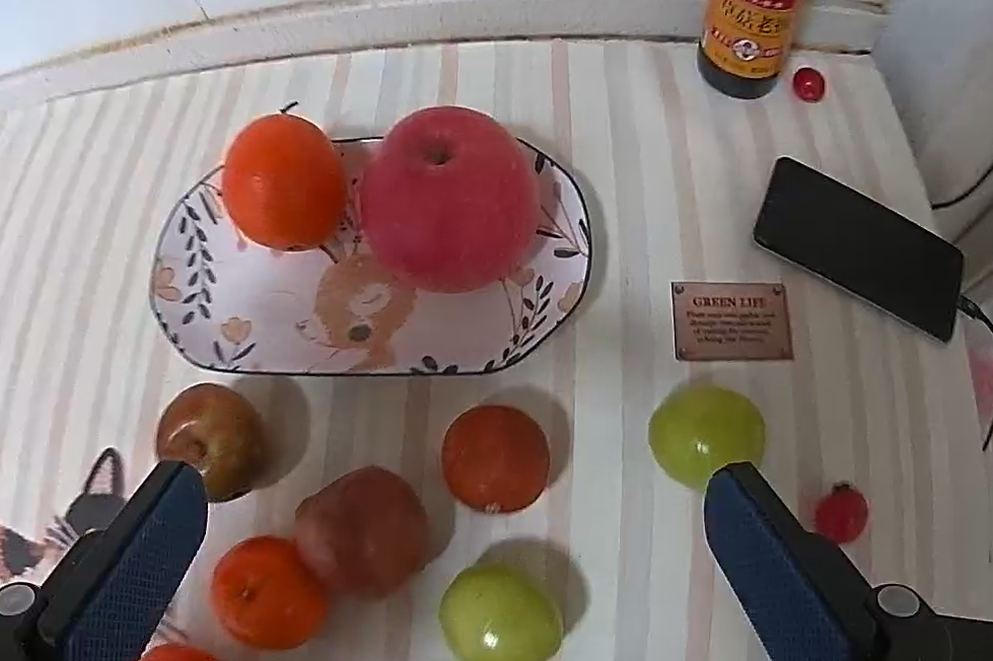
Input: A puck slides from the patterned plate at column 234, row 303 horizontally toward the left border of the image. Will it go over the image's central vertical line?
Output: no
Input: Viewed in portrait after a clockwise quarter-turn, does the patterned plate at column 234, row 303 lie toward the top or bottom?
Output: top
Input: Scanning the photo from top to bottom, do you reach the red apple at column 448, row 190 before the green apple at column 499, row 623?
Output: yes
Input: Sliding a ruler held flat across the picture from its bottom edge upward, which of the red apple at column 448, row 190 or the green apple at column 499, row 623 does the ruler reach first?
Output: the green apple
